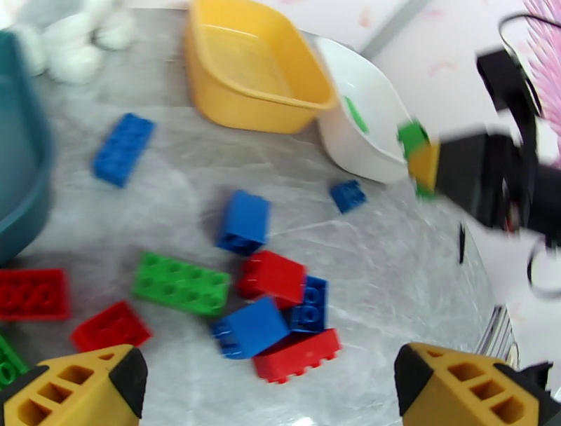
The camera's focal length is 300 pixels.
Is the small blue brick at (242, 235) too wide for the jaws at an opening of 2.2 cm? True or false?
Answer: true
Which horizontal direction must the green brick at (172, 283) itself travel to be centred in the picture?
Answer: right
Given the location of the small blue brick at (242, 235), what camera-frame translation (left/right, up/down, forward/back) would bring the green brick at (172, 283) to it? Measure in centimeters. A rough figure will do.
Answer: right by 4 cm / up by 3 cm / forward by 3 cm
